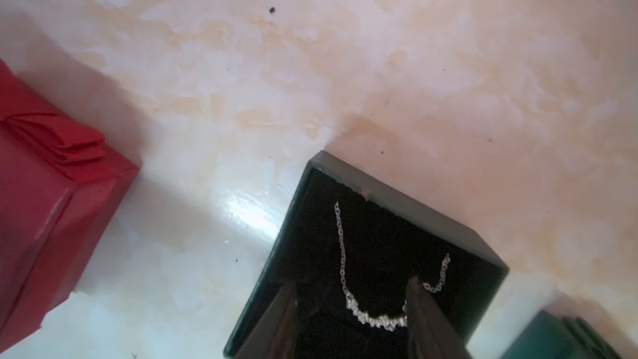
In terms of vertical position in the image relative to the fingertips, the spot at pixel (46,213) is further up.
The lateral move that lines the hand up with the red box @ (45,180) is 11.1 cm left.
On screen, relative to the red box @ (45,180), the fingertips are lower.
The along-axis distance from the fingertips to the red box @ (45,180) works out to 1.9 cm.
